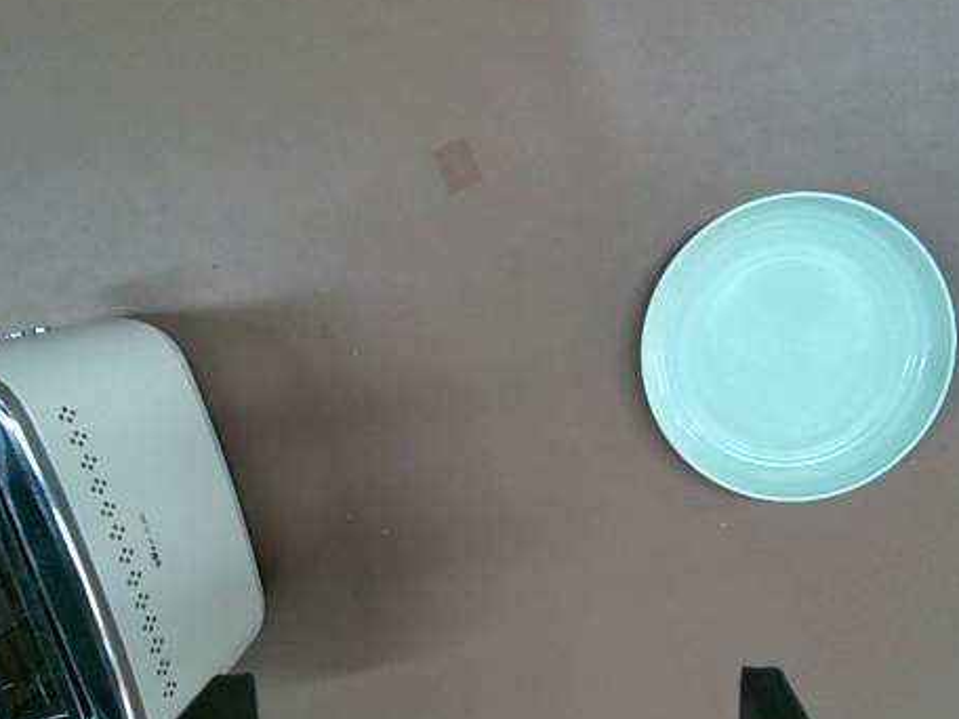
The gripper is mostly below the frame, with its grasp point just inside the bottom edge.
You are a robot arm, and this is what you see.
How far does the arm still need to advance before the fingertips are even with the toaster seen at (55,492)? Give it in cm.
22.4cm.
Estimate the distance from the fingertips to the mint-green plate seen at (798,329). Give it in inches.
About 16.2in straight-line.
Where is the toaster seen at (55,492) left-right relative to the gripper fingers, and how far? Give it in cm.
23.0cm left, approximately.
